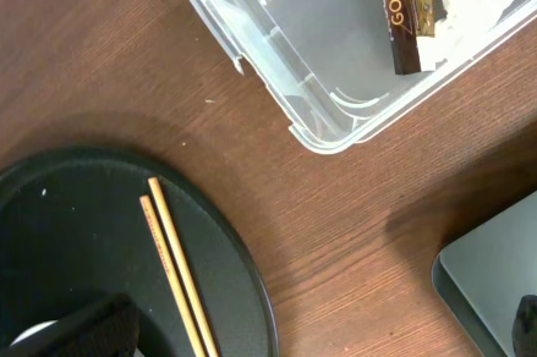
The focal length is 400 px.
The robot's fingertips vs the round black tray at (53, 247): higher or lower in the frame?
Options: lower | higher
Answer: lower
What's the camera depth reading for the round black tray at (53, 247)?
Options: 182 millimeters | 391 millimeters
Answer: 391 millimeters
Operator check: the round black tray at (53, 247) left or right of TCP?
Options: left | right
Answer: left
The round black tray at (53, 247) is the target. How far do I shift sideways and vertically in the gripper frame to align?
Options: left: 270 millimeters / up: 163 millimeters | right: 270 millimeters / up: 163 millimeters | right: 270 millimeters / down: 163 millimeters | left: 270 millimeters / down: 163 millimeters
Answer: left: 270 millimeters / down: 163 millimeters
